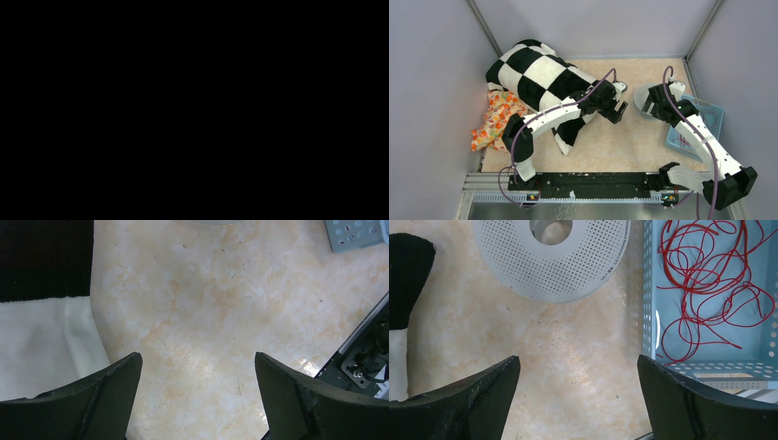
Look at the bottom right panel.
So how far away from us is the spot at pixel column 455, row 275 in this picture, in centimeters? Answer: It's 32.6 centimeters away.
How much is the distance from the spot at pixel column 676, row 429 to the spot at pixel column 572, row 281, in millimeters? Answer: Around 206 millimeters, point to point.
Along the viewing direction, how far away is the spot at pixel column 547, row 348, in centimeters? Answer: The spot at pixel column 547, row 348 sits about 33.5 centimeters away.
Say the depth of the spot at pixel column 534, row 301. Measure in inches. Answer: Roughly 12.8 inches.
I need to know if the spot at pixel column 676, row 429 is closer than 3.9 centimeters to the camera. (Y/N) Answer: N.
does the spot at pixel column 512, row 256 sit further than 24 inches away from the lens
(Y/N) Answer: N.
